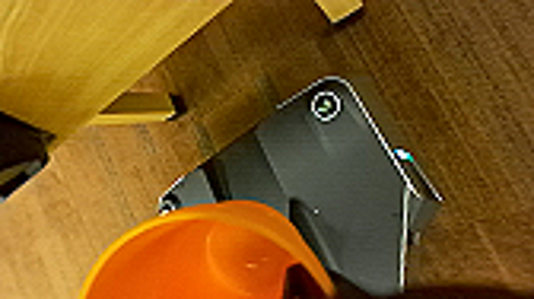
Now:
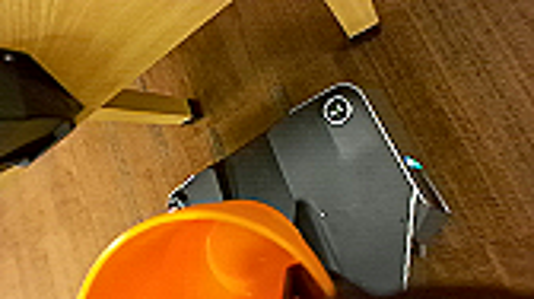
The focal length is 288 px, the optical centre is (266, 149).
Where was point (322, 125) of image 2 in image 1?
[311, 122]
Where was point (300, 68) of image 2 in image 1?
[283, 56]
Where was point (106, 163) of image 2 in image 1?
[91, 164]
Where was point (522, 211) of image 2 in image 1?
[510, 190]
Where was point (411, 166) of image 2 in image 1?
[402, 159]
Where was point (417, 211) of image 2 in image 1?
[411, 206]
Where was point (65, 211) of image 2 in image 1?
[54, 214]
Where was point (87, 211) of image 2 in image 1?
[77, 213]
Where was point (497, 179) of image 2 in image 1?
[484, 160]
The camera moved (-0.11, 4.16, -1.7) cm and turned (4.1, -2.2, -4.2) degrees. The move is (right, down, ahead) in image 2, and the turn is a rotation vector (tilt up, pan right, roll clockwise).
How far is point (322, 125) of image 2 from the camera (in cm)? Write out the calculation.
Match in image 1: (311, 122)
Lens distortion: small
Corrected for the turn = (311, 122) rotated by (-4.1, 2.2, 4.2) degrees = (323, 146)
Disparity in y = 146 - 125 = 21 px
Pixels from centre = 146 - 149 = -3 px
Depth = (focal length * move down - pixels from centre * move ahead) / disparity = (288 * 4.16 - (-3) * (-1.7)) / 21 = (1198.08 - 5.1) / 21 = 1192.98 / 21 = 56.8 cm
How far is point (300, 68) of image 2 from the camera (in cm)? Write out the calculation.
Match in image 1: (283, 56)
Lens distortion: small
Corrected for the turn = (283, 56) rotated by (-4.1, 2.2, 4.2) degrees = (300, 80)
Disparity in y = 80 - 68 = 12 px
Pixels from centre = 80 - 149 = -69 px
Depth = (focal length * move down - pixels from centre * move ahead) / disparity = (288 * 4.16 - (-69) * (-1.7)) / 12 = (1198.08 - 117.3) / 12 = 1080.78 / 12 = 90.1 cm
